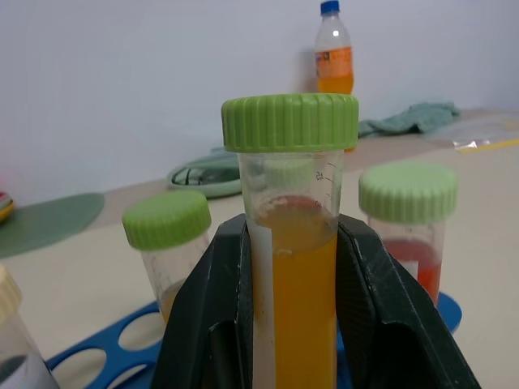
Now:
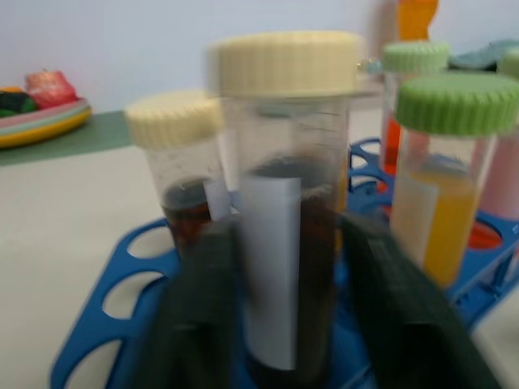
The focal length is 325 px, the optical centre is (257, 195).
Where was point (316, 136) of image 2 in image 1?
moved
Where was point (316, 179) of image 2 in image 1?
moved
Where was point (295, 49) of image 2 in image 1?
moved
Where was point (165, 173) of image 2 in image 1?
moved
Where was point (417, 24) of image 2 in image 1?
hidden
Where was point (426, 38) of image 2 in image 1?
hidden
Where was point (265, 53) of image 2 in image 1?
moved
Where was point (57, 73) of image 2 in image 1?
out of view
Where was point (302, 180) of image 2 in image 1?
moved
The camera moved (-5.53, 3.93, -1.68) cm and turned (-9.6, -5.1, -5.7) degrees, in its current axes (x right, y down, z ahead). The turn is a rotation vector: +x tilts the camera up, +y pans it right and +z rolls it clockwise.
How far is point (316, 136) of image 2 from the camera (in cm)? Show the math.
Same point in image 1: it moved, so can't triangulate
Depth ≈ 7.9 cm
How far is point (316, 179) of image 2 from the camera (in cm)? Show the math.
Same point in image 1: it moved, so can't triangulate
Depth ≈ 8.1 cm
